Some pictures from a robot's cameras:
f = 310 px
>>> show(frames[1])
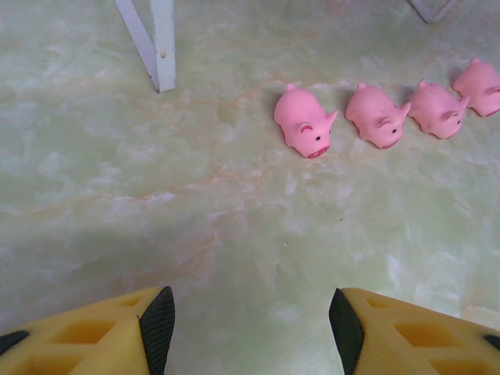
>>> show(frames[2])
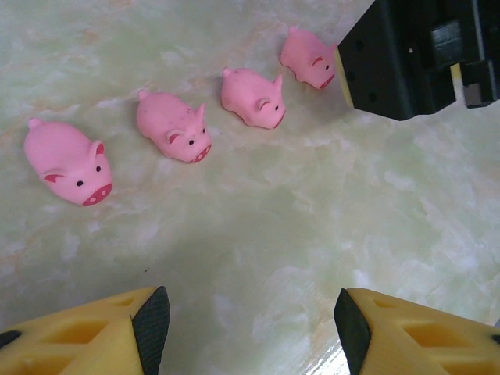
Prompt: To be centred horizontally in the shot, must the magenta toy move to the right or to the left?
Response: right

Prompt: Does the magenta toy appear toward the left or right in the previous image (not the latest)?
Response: right

